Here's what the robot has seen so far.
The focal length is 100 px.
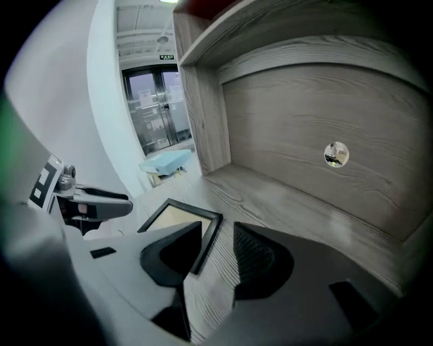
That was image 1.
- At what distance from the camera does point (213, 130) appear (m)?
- 0.310m.
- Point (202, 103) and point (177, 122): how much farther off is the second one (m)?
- 2.471m.
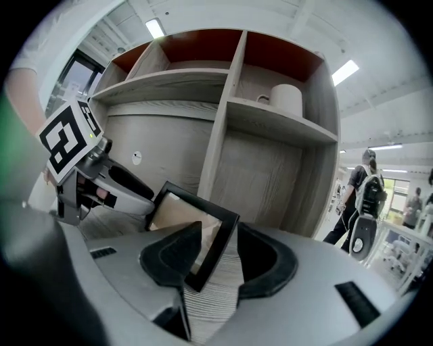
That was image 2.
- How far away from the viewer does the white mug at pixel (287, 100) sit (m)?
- 0.164m.
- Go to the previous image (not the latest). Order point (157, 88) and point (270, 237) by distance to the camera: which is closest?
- Point (270, 237).
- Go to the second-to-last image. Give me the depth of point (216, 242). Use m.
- 0.157m.
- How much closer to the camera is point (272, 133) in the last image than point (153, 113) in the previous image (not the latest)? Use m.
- 2.010m.
